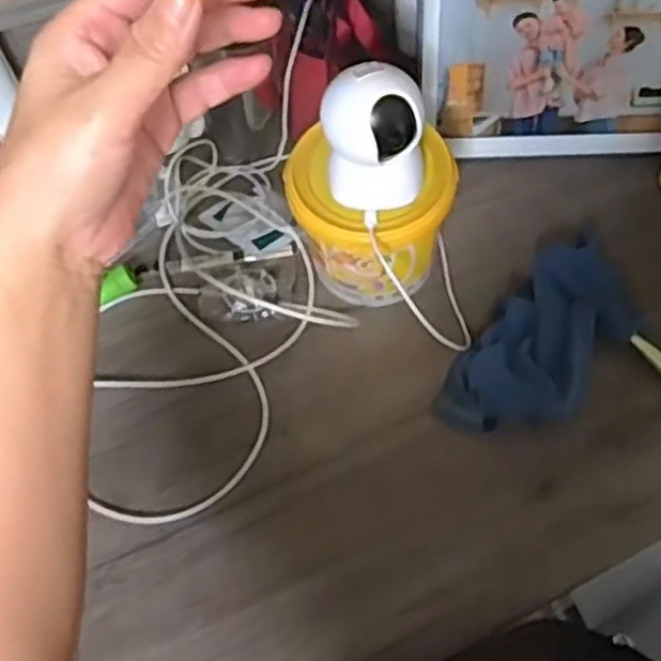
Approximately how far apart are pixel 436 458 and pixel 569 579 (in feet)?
0.41

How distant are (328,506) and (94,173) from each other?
414 mm

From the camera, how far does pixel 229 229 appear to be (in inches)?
30.33

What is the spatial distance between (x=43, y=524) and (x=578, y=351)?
1.453ft

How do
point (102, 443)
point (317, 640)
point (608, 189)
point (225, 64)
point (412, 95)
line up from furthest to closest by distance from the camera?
point (608, 189)
point (102, 443)
point (317, 640)
point (412, 95)
point (225, 64)

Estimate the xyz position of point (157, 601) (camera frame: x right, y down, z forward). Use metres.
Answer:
(-0.117, 0.184, 0.626)

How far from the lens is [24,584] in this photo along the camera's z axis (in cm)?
32.6

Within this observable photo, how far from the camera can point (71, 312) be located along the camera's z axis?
0.32 meters

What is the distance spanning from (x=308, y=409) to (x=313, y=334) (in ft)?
0.21

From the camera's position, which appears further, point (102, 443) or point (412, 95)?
point (102, 443)

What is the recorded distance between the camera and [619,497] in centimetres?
63.0

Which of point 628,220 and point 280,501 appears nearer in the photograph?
point 280,501

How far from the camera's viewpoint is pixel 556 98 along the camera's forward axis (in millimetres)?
741

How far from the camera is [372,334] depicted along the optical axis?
69.8cm

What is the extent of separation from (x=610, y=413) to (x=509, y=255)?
177mm

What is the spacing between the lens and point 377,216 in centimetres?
61.3

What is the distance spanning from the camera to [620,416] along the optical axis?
0.64 meters

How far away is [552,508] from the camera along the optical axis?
628 mm

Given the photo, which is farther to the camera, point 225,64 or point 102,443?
point 102,443

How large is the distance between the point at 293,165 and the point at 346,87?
0.11m

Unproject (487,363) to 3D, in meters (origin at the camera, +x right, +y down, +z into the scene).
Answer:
(0.127, 0.023, 0.655)

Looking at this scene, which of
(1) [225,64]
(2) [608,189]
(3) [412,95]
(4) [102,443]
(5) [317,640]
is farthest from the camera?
(2) [608,189]

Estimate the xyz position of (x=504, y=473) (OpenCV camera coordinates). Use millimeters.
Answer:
(134, 104, 636)
